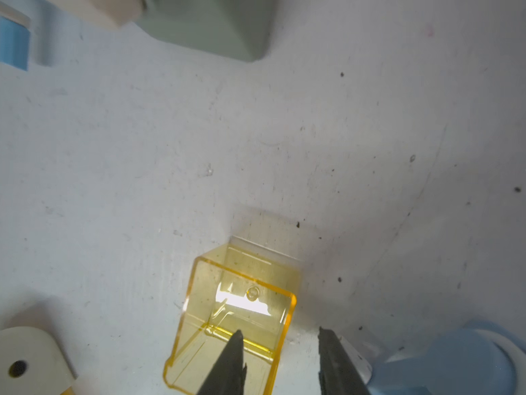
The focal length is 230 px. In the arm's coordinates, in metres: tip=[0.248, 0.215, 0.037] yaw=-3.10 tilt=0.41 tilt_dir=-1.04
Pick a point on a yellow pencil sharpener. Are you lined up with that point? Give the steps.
Yellow pencil sharpener: at (245, 280)
Where the gripper would land: (281, 308)
Error right in the image: about -0.019 m
Error up in the image: about 0.013 m
Image right, in the arm's axes = (cos(yaw), sin(yaw)) = (cos(-3.10), sin(-3.10)) = (-0.999, -0.042)
Image up, in the arm's axes = (-sin(yaw), cos(yaw)) = (0.042, -0.999)
Move = error right * image right + error up * image up = -0.019 * (-0.999, -0.042) + 0.013 * (0.042, -0.999) = (0.020, -0.012) m
Target = tip + move = (0.248, 0.215) + (0.020, -0.012) = (0.268, 0.203) m
Distance to move = sqrt(0.020^2 + (-0.012)^2) = 0.023 m
Lined up (within 0.02 m)? 0.023 >= 0.02, so no
